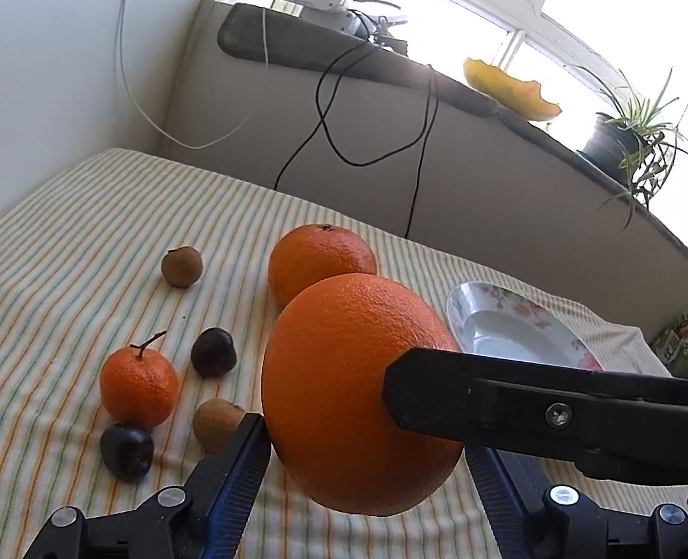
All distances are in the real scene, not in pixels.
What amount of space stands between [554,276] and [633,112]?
0.416 meters

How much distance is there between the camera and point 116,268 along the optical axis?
229mm

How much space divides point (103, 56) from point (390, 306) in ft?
1.284

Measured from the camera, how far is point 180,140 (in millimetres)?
541

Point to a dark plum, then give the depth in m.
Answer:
(213, 350), 0.185 m

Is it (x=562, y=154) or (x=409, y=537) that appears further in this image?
(x=562, y=154)

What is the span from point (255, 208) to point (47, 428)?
27.1 centimetres

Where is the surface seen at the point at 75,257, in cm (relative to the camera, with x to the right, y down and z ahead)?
(-18.2, -1.9, 22.0)

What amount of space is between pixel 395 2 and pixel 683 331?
1116mm

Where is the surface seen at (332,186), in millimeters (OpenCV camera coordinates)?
(-18, -144, 589)

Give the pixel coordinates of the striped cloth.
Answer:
(26, 290)

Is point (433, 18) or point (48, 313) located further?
point (433, 18)

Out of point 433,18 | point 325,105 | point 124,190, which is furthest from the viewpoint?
point 433,18

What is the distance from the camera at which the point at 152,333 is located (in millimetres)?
198

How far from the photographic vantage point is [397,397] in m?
0.077

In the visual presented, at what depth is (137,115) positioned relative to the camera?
424 millimetres

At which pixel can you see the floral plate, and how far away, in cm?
[510,328], 32.8 cm

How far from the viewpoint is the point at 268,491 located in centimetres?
14.9

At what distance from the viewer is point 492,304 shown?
0.331 meters

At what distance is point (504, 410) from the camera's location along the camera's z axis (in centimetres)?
6.0
